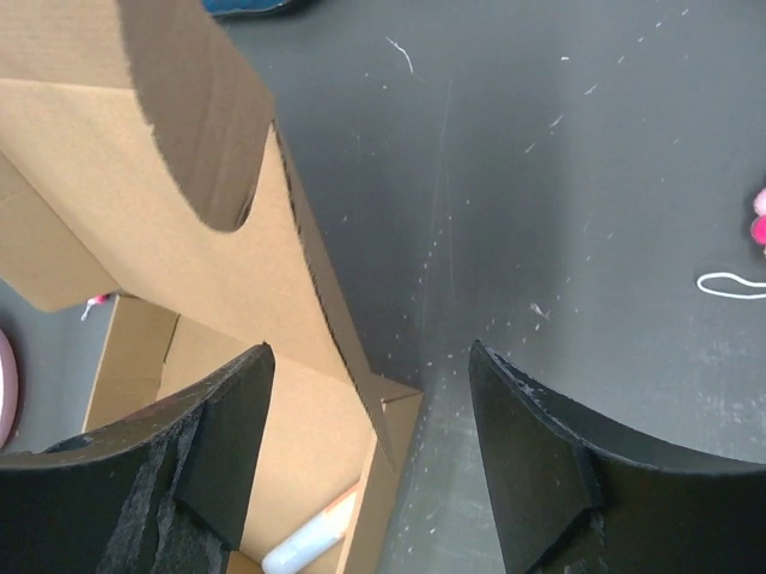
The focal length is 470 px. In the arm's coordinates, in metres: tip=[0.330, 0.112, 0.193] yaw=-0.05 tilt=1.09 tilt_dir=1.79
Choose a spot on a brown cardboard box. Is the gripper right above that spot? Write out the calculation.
Brown cardboard box: pixel (150, 184)
Spot straight below the gripper: (497, 359)
Offset right in the picture ≈ -0.145 m
Offset up in the picture ≈ 0.089 m
Picture right, in the arm's axes = (cos(yaw), sin(yaw)) = (cos(-0.05), sin(-0.05)) = (0.999, -0.050)
Picture up, in the arm's axes = (-sin(yaw), cos(yaw)) = (0.050, 0.999)
Move = offset right * picture right + offset up * picture up = -0.145 * (0.999, -0.050) + 0.089 * (0.050, 0.999) = (-0.140, 0.096) m
New position = tip + move = (0.330, 0.112) + (-0.140, 0.096) = (0.190, 0.208) m
Length of the move = sqrt((-0.140)^2 + 0.096^2) = 0.170 m
Lined up (within 0.02 m)? 0.170 >= 0.02, so no
